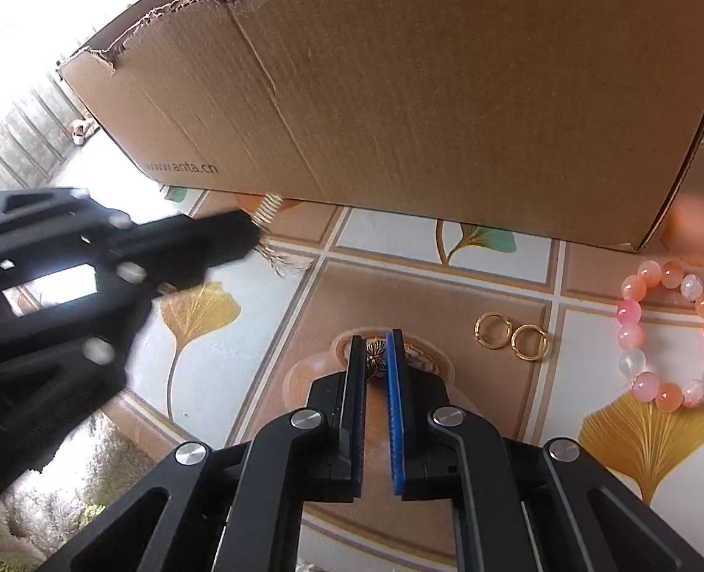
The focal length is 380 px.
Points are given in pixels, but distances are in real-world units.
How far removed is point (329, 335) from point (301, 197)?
7.2cm

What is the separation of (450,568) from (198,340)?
0.447ft

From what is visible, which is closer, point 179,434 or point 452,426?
point 452,426

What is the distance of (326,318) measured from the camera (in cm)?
14.5

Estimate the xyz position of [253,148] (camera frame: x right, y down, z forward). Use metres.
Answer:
(-0.044, -0.059, 0.152)

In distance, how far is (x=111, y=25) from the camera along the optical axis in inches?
6.36

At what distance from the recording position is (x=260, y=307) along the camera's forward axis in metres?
0.16

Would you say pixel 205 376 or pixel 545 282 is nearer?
pixel 545 282

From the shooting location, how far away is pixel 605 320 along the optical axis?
108 mm

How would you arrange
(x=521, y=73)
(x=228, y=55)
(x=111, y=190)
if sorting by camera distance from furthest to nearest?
(x=111, y=190) → (x=228, y=55) → (x=521, y=73)

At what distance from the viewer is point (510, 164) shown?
105 millimetres

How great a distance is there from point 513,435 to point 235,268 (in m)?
0.14

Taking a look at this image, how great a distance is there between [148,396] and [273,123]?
0.13 metres

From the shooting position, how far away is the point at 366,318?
0.14 meters

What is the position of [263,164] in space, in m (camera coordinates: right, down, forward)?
(-0.041, -0.055, 0.162)

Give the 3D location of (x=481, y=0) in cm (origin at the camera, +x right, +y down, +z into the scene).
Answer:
(2.8, -6.3, 6.1)

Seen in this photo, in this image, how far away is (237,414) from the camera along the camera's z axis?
5.34 inches

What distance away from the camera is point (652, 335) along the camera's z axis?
0.10 metres

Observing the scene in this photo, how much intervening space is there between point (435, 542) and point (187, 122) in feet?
0.63

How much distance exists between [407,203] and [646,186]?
3.64 inches

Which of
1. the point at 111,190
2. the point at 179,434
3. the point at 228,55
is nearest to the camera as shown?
the point at 228,55

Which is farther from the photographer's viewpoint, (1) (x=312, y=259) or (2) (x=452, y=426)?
(1) (x=312, y=259)

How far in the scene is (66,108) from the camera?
1712mm
